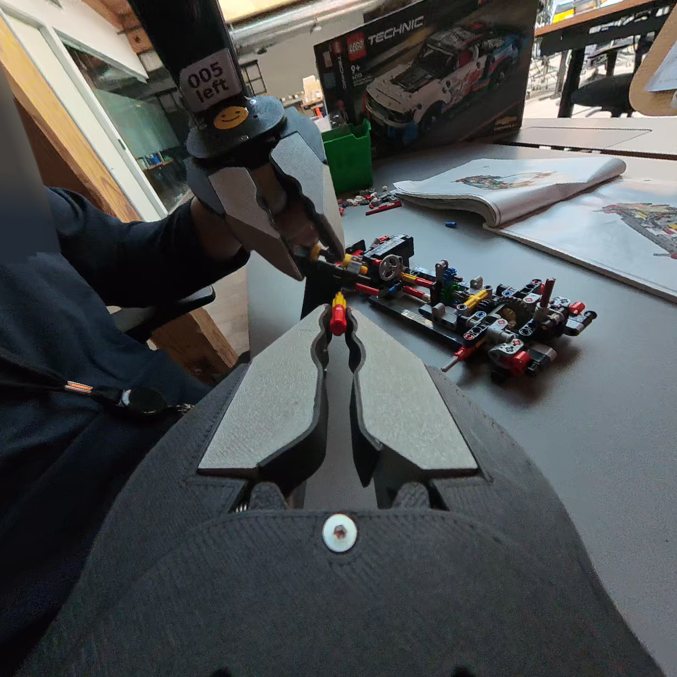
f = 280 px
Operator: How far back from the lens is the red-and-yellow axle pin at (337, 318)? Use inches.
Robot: 4.9in
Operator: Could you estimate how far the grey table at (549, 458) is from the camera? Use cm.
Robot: 15.4cm
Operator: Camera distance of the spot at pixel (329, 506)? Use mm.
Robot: 165mm
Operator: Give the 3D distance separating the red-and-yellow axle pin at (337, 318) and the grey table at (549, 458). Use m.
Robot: 0.140m
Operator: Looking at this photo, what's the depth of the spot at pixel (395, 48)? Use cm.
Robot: 64.6cm
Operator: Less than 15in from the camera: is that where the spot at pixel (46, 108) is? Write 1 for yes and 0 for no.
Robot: 0
